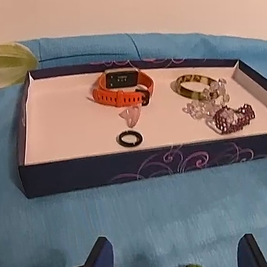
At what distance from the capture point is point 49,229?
189 mm

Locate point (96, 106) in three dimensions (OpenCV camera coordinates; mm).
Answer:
(-41, -31, 330)

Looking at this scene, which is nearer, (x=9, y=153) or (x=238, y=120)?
(x=9, y=153)

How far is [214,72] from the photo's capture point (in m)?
0.41

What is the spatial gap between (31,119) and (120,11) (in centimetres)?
22.8

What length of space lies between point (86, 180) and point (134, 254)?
0.07m

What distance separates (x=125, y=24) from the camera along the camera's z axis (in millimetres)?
440

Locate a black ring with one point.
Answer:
[130,138]

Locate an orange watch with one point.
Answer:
[124,88]

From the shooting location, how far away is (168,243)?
0.18 m

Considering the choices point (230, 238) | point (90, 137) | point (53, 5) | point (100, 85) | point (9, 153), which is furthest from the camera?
point (53, 5)

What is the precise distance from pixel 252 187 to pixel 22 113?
0.22 m

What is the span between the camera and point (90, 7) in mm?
411

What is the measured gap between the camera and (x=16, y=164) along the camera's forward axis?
0.24 meters

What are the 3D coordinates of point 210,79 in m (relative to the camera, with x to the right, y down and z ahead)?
(0.103, -0.076, 0.390)

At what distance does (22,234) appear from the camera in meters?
0.18

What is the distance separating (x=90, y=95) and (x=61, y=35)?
140mm

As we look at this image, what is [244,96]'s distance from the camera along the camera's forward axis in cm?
37.7

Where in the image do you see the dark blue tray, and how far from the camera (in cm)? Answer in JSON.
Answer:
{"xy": [173, 165], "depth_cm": 23.4}

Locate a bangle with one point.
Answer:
(194, 86)

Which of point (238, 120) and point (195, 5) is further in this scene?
point (195, 5)
